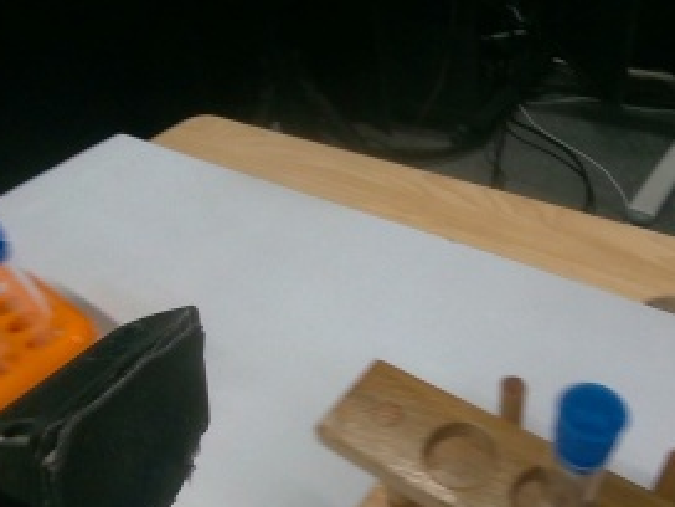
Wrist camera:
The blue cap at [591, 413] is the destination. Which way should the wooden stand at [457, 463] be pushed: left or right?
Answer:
Right
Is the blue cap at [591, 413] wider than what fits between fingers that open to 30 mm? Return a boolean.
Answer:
False
